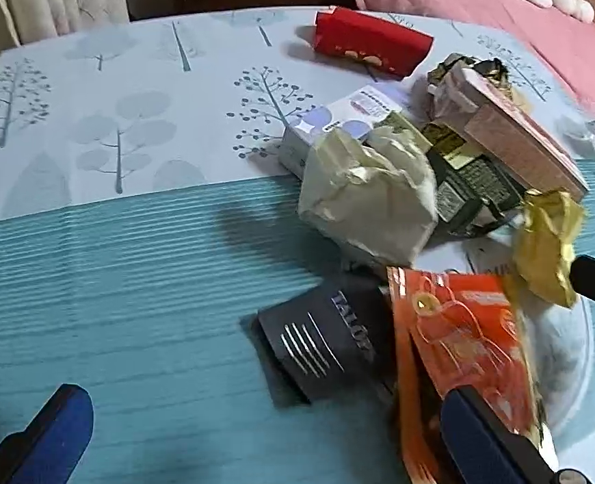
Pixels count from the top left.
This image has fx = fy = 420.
In the real scene, the surface at (x=491, y=385) and the surface at (x=111, y=91) are separated by 13.4 inches, point to point.
From where the picture was taken, the crumpled pale paper bag located at (x=367, y=198) is about 7.9 inches away.
Looking through the camera, the red pouch located at (x=367, y=37) is about 13.1 inches away.
Depth-wise, of the black packet located at (x=319, y=335) and the surface at (x=111, y=91), the nearer is the black packet located at (x=319, y=335).
Measured point to point, the red pouch located at (x=367, y=37) and the crumpled pale paper bag located at (x=367, y=198) are 8.2 inches apart.
The surface at (x=271, y=353) has a depth from the camera of 8.6 inches.
The z-distance from the camera to the surface at (x=227, y=67) is 13.5 inches.
